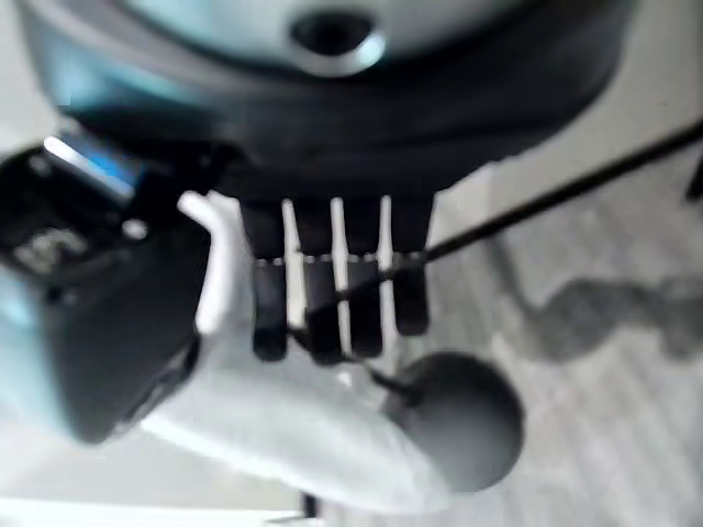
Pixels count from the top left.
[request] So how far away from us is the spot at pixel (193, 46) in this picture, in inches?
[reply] 1.7 in
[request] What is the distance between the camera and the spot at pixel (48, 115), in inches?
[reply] 19.1 in
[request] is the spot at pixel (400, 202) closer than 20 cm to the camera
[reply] yes
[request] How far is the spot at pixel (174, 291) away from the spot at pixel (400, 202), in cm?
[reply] 6.8 cm
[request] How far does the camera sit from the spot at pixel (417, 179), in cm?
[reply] 8.3 cm
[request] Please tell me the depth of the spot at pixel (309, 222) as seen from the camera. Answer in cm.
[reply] 11.0 cm
